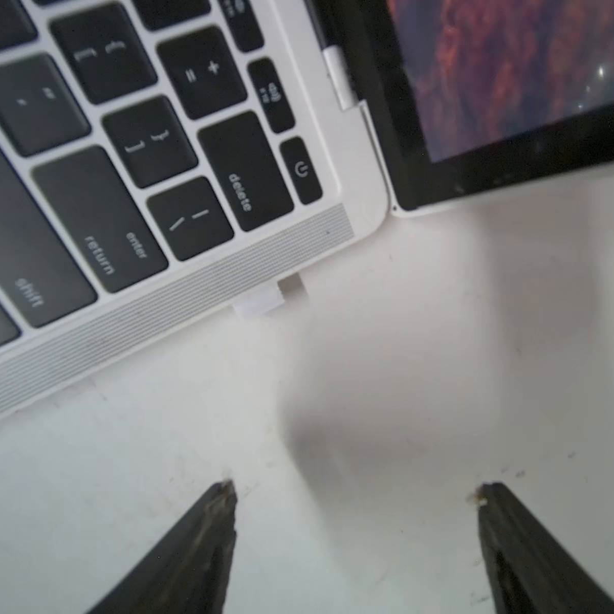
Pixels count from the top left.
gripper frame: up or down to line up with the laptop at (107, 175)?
up
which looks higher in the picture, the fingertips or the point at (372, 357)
the point at (372, 357)
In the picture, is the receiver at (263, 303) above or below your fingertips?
above
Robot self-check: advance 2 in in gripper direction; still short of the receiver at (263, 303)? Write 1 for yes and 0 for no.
0
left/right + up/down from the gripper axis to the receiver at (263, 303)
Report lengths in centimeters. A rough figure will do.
left by 3 cm and up by 4 cm
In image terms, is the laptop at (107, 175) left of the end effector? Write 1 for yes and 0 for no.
1
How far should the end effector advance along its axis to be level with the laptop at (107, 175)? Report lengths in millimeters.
29 mm
